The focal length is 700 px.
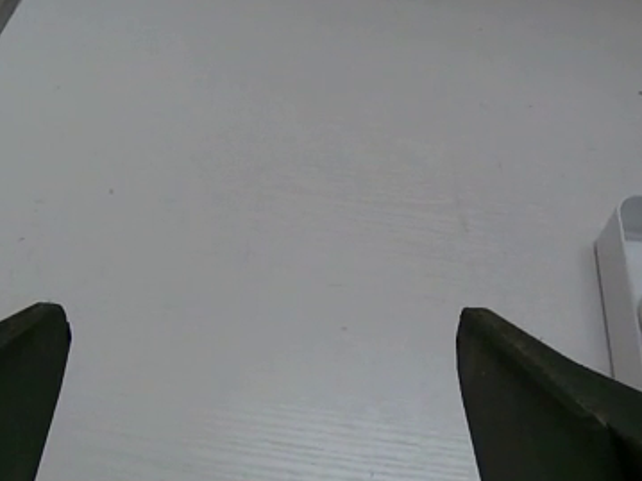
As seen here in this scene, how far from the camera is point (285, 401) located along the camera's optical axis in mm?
385

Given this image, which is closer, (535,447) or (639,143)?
(535,447)

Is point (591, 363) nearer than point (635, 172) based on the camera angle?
Yes

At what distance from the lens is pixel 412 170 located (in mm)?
484

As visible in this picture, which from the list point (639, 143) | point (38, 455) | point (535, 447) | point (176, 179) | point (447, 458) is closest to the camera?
point (535, 447)

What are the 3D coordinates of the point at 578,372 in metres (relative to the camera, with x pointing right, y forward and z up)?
(0.038, 0.106, -0.020)

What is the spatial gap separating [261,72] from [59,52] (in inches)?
6.34

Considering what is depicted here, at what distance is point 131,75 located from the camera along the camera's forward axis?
0.53m

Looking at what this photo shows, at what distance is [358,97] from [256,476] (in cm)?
28.5

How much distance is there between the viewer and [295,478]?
1.184 ft

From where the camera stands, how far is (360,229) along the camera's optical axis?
1.487ft

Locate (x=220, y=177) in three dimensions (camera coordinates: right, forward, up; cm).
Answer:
(-6.8, 47.2, 4.2)

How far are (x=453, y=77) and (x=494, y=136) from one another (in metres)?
0.06

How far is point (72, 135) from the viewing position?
1.609 ft

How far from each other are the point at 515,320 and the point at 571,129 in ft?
0.56

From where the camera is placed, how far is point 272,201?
1.519 feet

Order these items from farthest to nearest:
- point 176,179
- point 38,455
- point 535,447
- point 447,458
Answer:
point 176,179
point 447,458
point 38,455
point 535,447

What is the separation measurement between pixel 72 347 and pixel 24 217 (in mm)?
105

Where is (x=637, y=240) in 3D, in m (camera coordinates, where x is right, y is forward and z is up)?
(0.200, 0.454, 0.000)

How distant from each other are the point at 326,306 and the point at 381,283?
0.04m

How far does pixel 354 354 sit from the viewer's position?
1.322 ft

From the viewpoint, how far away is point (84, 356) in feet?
1.29

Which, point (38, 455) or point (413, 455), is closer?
point (38, 455)
